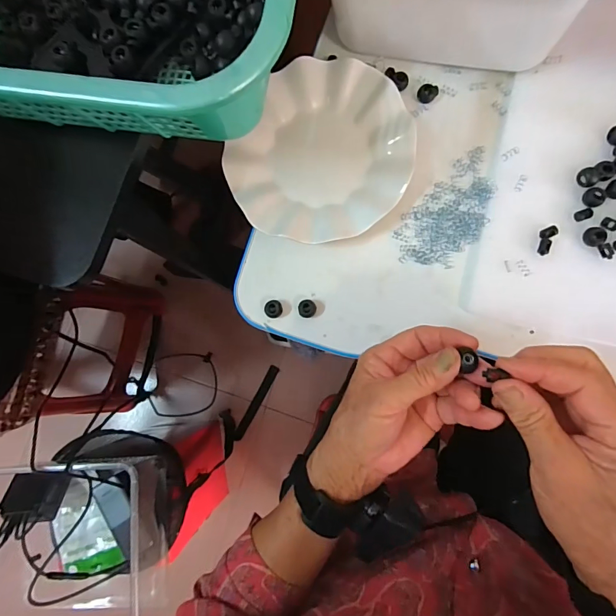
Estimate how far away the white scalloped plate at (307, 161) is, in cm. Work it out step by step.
Opposite edges: (222, 152), (415, 152)
Real size ≈ 19.3 cm
Size in pixels = 415 - 222 = 193 px
Focal length ≈ 390 px
Depth = focal length * real size / size in pixels = 390 * 19.3 / 193 = 39.0 cm
